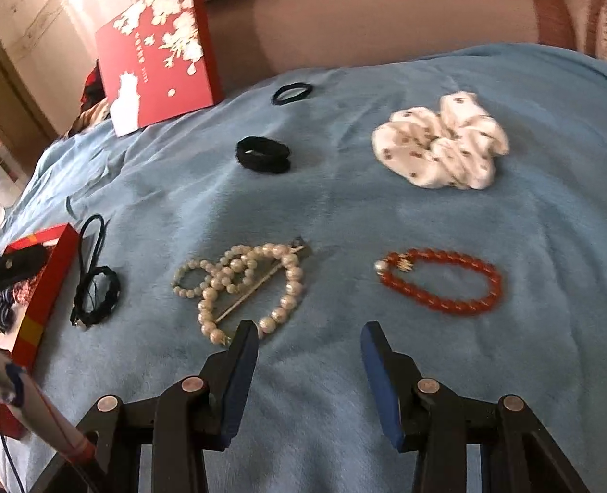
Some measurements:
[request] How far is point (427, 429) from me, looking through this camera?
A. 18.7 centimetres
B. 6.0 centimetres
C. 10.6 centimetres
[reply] B
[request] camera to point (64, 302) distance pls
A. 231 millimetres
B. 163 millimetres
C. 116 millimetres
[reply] A
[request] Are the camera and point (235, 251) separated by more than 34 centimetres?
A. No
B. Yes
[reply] A
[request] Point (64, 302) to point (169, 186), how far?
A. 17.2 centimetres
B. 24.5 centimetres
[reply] A
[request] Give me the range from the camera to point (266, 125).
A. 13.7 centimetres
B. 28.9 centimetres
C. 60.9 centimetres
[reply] B
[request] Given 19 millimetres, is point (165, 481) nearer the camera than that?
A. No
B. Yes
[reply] A
